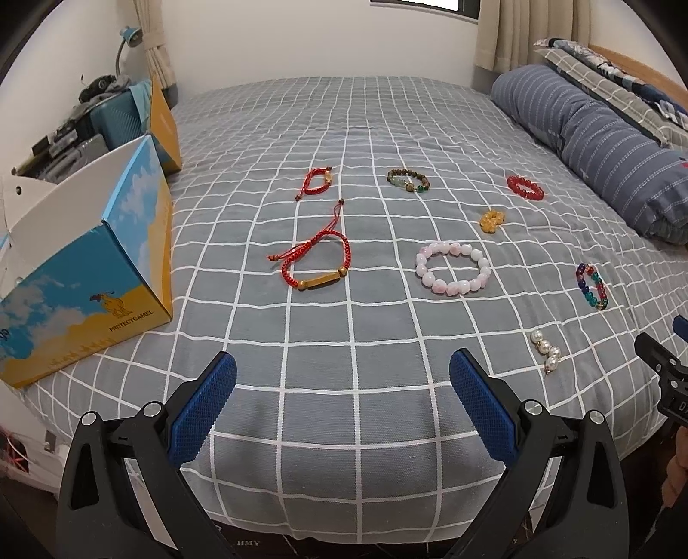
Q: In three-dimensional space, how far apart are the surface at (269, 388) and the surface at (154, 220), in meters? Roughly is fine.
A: 0.21
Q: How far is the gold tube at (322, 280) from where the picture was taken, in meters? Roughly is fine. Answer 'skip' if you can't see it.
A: 0.22
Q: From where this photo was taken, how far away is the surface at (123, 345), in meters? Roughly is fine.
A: 0.18
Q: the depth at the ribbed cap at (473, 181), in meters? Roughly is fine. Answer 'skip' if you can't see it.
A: skip
